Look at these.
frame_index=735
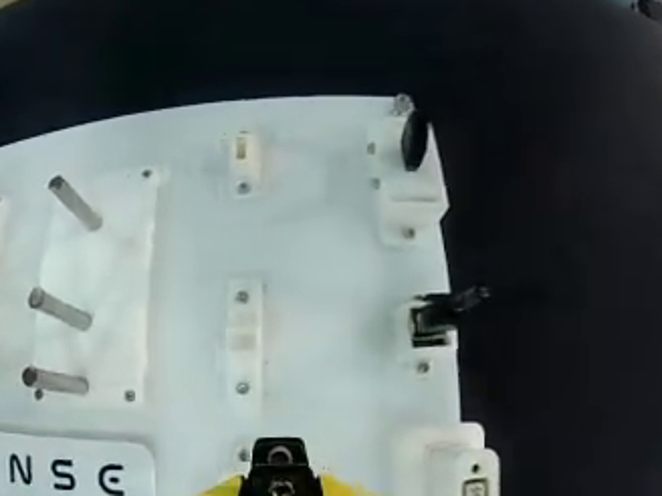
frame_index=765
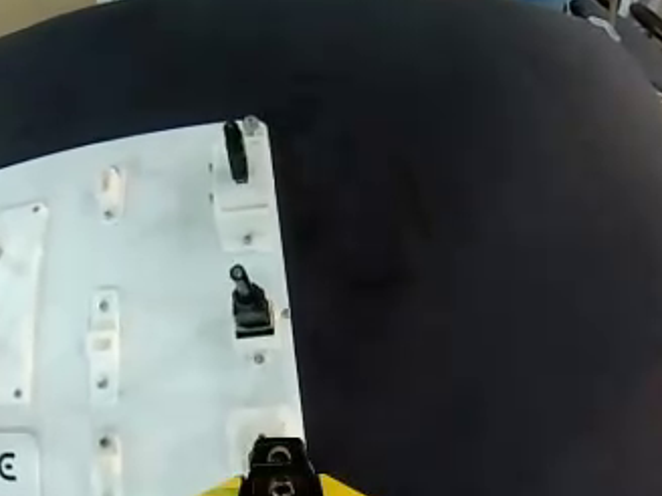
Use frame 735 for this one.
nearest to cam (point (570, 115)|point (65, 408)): point (65, 408)
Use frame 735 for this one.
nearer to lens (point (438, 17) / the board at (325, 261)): board at (325, 261)
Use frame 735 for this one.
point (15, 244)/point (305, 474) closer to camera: point (305, 474)
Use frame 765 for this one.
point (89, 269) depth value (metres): 0.20
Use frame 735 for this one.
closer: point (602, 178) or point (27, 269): point (27, 269)
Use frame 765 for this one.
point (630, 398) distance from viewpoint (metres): 0.21
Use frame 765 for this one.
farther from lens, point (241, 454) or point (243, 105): point (243, 105)
